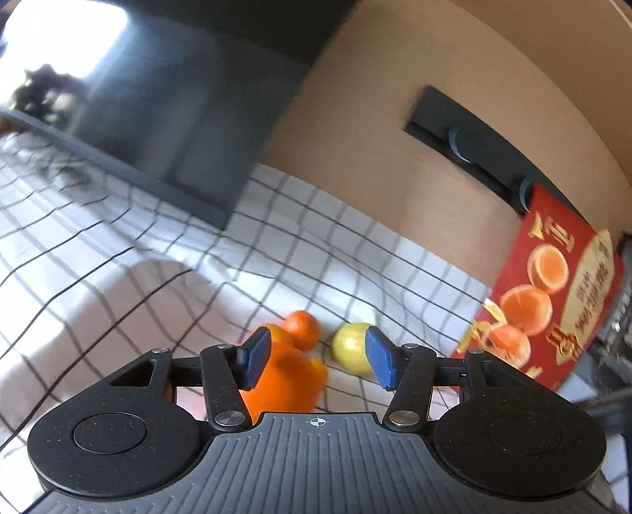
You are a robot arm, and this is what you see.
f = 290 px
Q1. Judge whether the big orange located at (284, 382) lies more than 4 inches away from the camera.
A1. yes

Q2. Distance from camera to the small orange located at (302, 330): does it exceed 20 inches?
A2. no

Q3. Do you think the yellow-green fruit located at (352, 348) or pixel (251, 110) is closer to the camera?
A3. pixel (251, 110)

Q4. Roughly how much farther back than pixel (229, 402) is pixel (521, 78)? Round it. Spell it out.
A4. twelve inches

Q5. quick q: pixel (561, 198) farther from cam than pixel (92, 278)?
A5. yes

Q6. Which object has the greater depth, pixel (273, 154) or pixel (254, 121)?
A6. pixel (273, 154)

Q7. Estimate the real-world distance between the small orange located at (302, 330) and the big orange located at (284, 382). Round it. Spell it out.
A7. five inches

